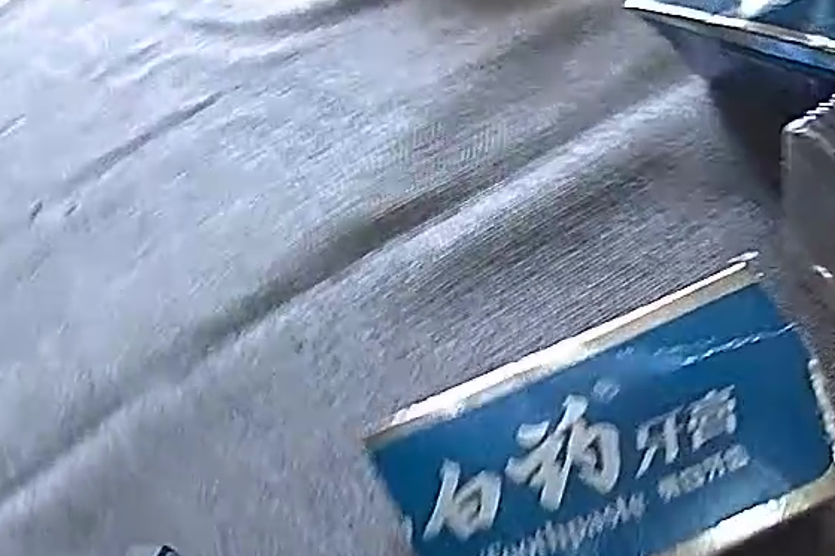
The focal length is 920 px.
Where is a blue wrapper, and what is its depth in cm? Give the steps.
Position in the image: (667, 434)
Endpoints: (414, 549), (815, 368)
Span in the image = sqrt((815 - 414)^2 + (549 - 368)^2) = 440 px
True span ≈ 8.4 cm
Distance = focal length * true span / span in the image = 920 * 8.4 / 440 = 17.6 cm
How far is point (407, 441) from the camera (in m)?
0.18
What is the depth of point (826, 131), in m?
0.19
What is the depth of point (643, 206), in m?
0.25
